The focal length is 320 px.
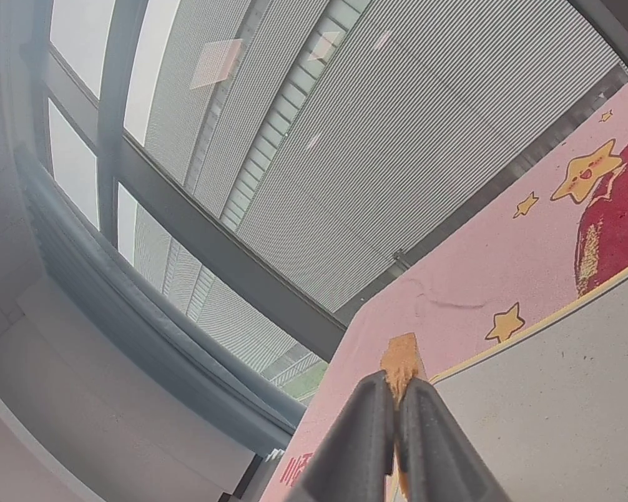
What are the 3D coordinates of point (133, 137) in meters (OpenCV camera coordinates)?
(-0.859, -0.493, 1.415)

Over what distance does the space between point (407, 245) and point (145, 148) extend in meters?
1.232

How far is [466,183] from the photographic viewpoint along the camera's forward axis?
78.7 centimetres

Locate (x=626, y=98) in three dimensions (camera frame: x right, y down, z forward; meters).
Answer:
(0.322, -0.158, 0.215)

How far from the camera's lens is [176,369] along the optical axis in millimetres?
1973

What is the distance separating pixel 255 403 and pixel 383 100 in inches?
66.15

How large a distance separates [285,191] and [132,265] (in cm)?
142.7

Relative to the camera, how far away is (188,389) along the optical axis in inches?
95.13

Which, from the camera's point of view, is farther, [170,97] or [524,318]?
[170,97]

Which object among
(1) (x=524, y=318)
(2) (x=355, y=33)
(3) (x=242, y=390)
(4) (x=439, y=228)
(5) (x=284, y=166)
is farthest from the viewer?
(3) (x=242, y=390)

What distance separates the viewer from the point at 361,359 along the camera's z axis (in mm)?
454

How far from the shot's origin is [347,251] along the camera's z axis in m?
1.156

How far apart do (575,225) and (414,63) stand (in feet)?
2.099

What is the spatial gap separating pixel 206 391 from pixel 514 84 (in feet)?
6.827

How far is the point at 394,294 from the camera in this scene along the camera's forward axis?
52.9cm

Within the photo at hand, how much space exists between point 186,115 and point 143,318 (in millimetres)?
1251

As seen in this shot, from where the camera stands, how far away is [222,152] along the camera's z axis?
1172 mm

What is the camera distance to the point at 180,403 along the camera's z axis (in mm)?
2947

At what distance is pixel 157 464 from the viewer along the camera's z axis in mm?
2683

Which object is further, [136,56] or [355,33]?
[136,56]

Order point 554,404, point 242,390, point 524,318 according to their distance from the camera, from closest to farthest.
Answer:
point 554,404 < point 524,318 < point 242,390

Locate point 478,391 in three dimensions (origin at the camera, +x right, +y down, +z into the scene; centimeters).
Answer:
(10.8, 10.0, 19.7)
